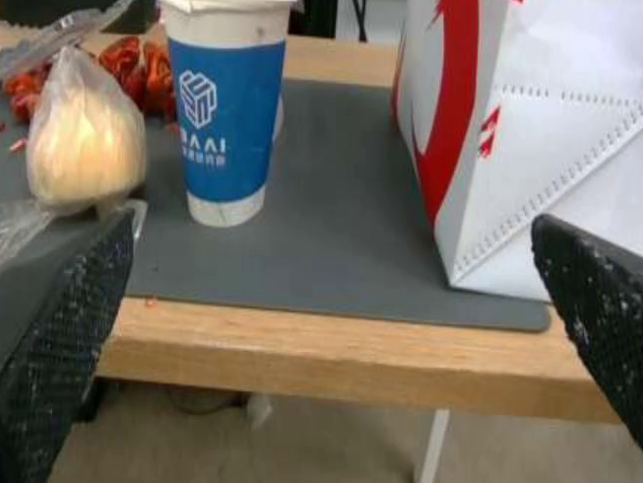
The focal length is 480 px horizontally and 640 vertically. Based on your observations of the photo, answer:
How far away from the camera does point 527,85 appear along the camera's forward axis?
25.4cm

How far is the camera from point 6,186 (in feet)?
1.114

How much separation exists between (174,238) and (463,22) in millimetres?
212

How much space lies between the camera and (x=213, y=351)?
0.249 metres

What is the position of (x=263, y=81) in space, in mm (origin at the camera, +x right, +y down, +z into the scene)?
(-38, -77, 303)

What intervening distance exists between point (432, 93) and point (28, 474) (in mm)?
309

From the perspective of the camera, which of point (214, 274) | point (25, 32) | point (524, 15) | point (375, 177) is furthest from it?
point (25, 32)

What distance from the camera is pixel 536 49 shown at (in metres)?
0.248

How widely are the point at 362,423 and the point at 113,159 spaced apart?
1.126 meters

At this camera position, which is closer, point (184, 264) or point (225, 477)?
point (184, 264)

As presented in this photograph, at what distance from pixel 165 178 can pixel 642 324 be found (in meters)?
0.349

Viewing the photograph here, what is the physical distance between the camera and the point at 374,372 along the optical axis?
0.251 metres

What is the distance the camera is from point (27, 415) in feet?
0.244

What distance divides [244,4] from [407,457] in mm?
1163

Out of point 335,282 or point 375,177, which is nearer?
point 335,282

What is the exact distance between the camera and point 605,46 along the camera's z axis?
0.810ft

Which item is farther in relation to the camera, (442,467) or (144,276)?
(442,467)

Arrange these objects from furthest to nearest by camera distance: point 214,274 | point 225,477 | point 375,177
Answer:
point 225,477
point 375,177
point 214,274

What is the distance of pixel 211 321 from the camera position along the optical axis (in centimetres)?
26.3

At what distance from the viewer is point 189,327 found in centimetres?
25.7

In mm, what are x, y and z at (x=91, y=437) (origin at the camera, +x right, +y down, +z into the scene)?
(-570, 362, 1161)

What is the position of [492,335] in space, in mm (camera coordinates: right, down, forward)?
(94, 39, 273)

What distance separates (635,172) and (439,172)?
10.7cm
